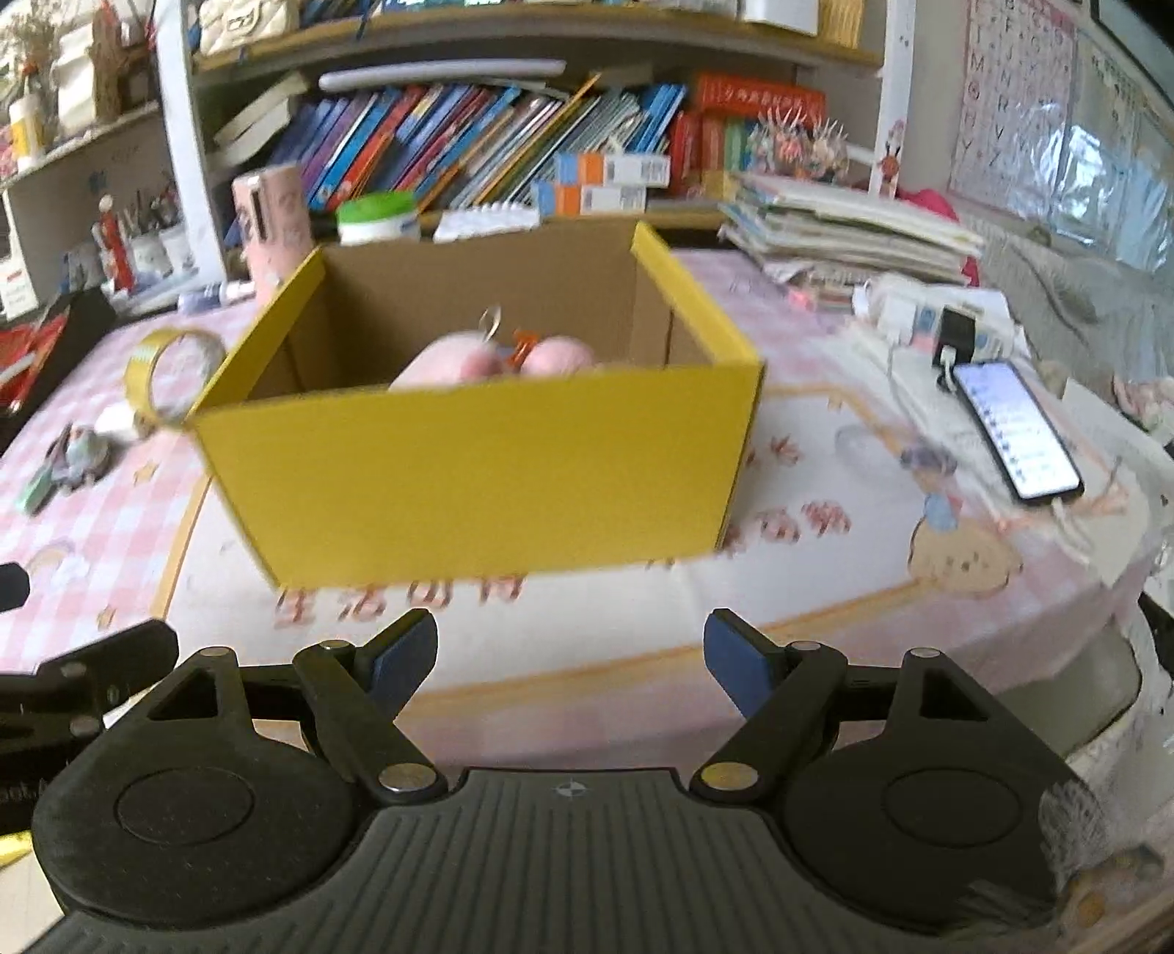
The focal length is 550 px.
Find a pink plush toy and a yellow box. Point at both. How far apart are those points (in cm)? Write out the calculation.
Pink plush toy: pixel (556, 356), depth ≈ 32.7 cm
Yellow box: pixel (348, 481), depth ≈ 22.2 cm
Difference across the image ≈ 11.6 cm
Depth difference = 32.7 - 22.2 = 10.5 cm
Distance = √(difference across the image² + depth difference²) = √(11.6² + 10.5²) = 15.6 cm
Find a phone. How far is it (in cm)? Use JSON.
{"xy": [1033, 459], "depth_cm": 31.9}
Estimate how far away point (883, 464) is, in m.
0.349
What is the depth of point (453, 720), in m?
0.222
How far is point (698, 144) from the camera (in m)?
0.682
